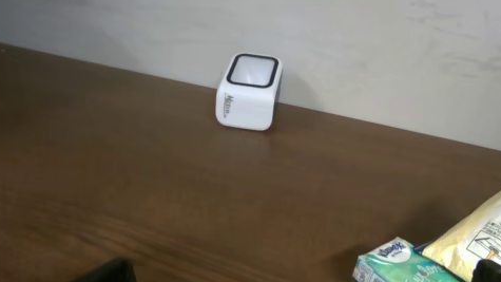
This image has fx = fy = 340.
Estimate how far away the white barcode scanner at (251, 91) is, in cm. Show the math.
Real span: about 8.9 cm
Edge pixels: (220, 86), (277, 95)
Span in the image = sqrt((277 - 220)^2 + (95 - 86)^2) = 58 px
Depth = focal length * real span / span in the image = 340 * 8.9 / 58 = 52.2 cm
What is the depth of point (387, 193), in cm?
43.6
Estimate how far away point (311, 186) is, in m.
0.433
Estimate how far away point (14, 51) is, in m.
0.748
